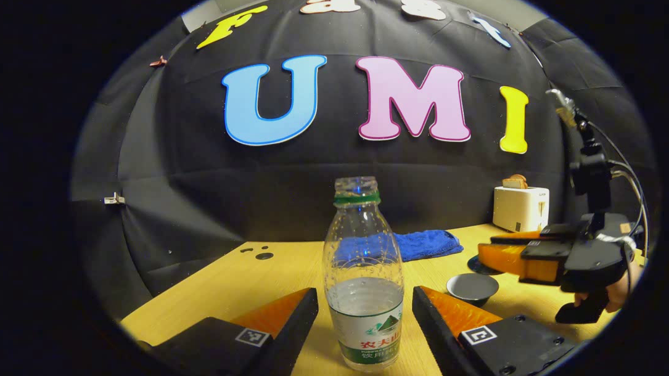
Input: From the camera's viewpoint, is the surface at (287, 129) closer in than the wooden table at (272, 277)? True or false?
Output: False
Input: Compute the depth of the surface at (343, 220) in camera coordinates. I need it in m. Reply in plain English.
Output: Relative to the camera, the surface at (343, 220) sits at a depth of 0.138 m.
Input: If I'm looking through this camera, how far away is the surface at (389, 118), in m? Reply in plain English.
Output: The distance from the camera to the surface at (389, 118) is 0.499 m.
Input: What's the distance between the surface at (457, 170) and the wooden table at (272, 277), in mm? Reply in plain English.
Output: Going straight from the surface at (457, 170) to the wooden table at (272, 277) covers 620 mm.
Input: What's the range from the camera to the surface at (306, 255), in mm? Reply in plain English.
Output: Along the camera's viewing axis, the surface at (306, 255) is 496 mm out.
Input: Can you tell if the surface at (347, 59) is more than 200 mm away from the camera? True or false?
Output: True
